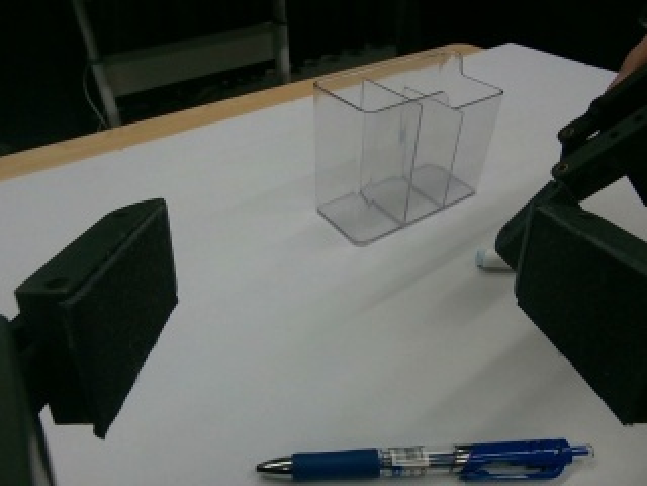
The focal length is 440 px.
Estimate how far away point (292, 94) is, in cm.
59.7
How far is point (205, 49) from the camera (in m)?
1.762
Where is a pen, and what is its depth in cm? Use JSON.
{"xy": [423, 462], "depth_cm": 19.6}
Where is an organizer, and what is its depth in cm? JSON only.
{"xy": [409, 152], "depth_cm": 29.1}
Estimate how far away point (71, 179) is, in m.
0.402
